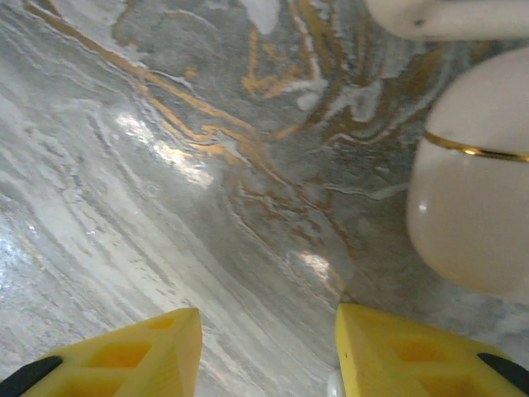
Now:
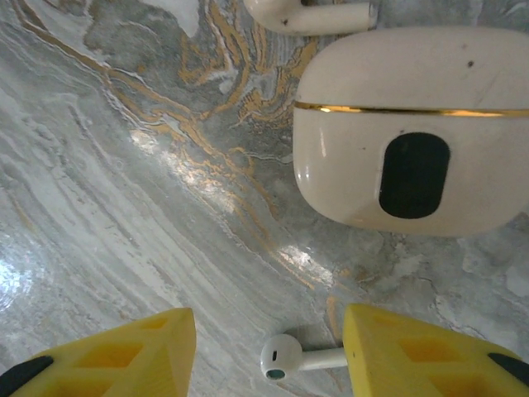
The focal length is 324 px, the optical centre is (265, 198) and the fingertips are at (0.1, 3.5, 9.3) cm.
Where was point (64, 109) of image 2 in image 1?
[81, 119]
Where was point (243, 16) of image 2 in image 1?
[344, 9]
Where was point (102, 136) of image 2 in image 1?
[132, 155]
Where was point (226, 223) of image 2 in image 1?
[289, 265]
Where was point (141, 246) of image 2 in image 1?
[175, 283]
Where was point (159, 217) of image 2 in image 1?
[201, 253]
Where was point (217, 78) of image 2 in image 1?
[297, 89]
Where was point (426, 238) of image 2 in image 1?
out of view
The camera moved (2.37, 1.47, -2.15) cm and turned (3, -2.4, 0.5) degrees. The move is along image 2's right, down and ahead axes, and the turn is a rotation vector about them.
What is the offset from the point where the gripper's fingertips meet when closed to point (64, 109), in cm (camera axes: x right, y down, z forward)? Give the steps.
Match in image 1: (81, 119)
Lens distortion: small
Corrected for the turn = (81, 119) rotated by (-3, 2.4, -0.5) degrees = (100, 140)
Shift in x = 100 − 64 = 36 px
Pixels from centre = 100 − 265 = -165 px
Depth = (focal length × move right − pixels from centre × move ahead) ÷ shift = (324 × 2.37 − (-165) × (-2.15)) ÷ 36 = (767.88 − 354.75) ÷ 36 = 413.13 ÷ 36 = 11.5 cm
Right of the camera = (x − centre x) × depth ÷ focal length = (64 − 265) × 11.5 ÷ 324 = -7.1 cm
Down from the camera = (y − centre y) × depth ÷ focal length = (109 − 198) × 11.5 ÷ 324 = -3.2 cm
From the fingertips = (right, down, depth) − fingertips = (-7.1, -3.2, 11.5) − (0.1, 3.5, 9.3) = (-7.2, -6.7, 2.2) cm
Would the fingertips close on that exact spot? no
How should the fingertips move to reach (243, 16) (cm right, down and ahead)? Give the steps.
Match in image 1: (344, 9)
Lens distortion: small
Corrected for the turn = (344, 9) rotated by (-3, 2.4, -0.5) degrees = (354, 28)
Shift in x = 354 − 243 = 111 px
Pixels from centre = 354 − 265 = 89 px
Depth = (focal length × move right − pixels from centre × move ahead) ÷ shift = (324 × 2.37 − 89 × (-2.15)) ÷ 111 = (767.88 − (-191.35)) ÷ 111 = 959.23 ÷ 111 = 8.6 cm
Right of the camera = (x − centre x) × depth ÷ focal length = (243 − 265) × 8.6 ÷ 324 = -0.6 cm
Down from the camera = (y − centre y) × depth ÷ focal length = (16 − 198) × 8.6 ÷ 324 = -4.8 cm
From the fingertips = (right, down, depth) − fingertips = (-0.6, -4.8, 8.6) − (0.1, 3.5, 9.3) = (-0.7, -8.3, -0.7) cm
Would the fingertips close on that exact spot? no
